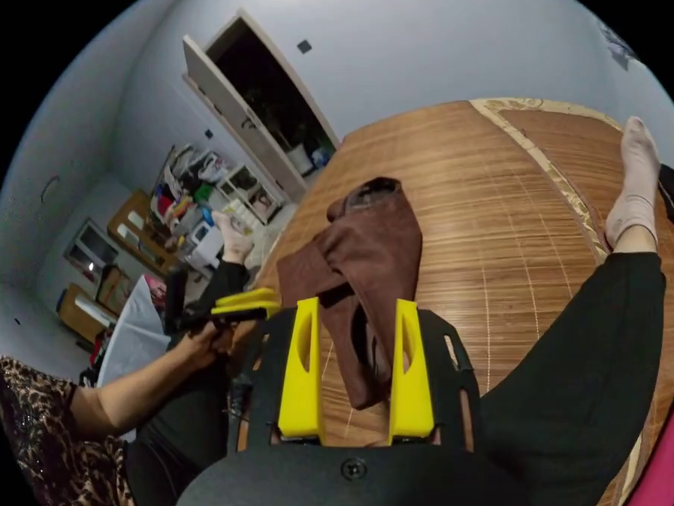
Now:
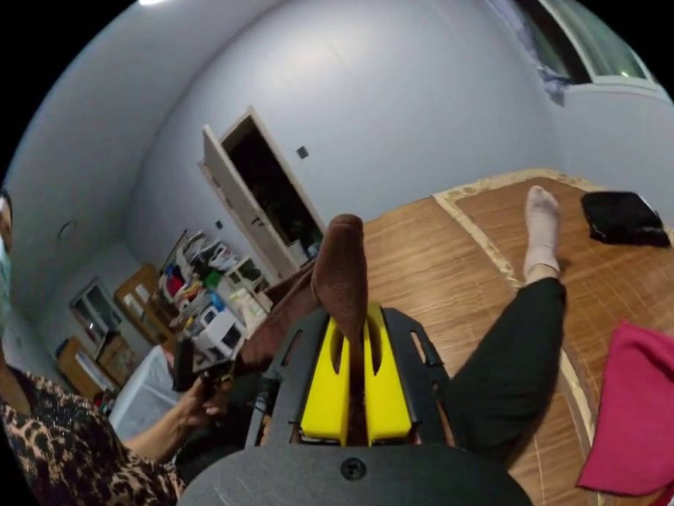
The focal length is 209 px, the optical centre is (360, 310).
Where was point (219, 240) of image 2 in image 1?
[208, 151]
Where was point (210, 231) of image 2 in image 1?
[198, 142]
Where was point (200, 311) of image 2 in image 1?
[191, 229]
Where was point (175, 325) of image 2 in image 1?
[170, 246]
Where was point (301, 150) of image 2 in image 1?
[303, 44]
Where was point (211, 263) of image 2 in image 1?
[201, 176]
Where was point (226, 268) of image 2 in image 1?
[217, 179]
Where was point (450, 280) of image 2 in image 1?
[499, 202]
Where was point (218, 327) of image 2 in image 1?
[211, 243]
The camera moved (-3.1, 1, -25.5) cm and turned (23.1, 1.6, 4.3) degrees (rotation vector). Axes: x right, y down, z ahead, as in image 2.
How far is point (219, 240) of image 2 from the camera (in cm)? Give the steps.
Same point in image 1: (208, 151)
Lens distortion: too large to triangulate
Depth ≈ 296.1 cm
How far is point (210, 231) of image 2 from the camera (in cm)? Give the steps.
Same point in image 1: (198, 142)
Lens distortion: too large to triangulate
Depth ≈ 297.0 cm
